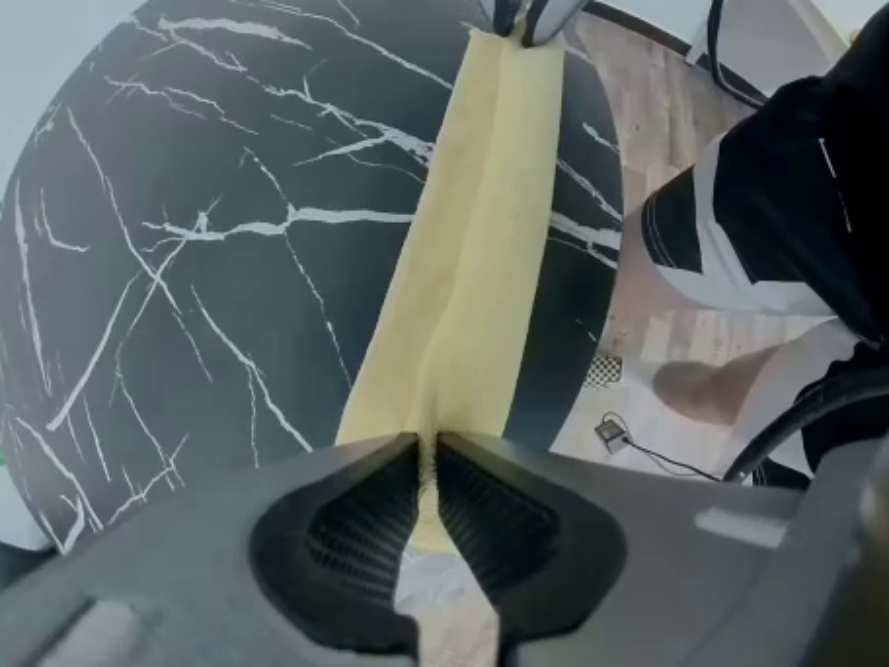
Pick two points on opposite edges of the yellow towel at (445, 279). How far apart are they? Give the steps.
True size: about 6.5 cm
Endpoints: (398, 263), (531, 308)
Size in pixels = sqrt((531 - 398)^2 + (308 - 263)^2) = 140 px
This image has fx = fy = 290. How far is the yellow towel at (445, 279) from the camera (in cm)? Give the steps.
Depth = focal length * true size / size in pixels = 290 * 6.5 / 140 = 13.5 cm
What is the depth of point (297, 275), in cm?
13.6
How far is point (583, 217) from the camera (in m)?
0.133
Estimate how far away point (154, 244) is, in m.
0.146
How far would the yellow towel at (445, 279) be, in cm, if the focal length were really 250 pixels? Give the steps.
Depth = focal length * true size / size in pixels = 250 * 6.5 / 140 = 11.6 cm
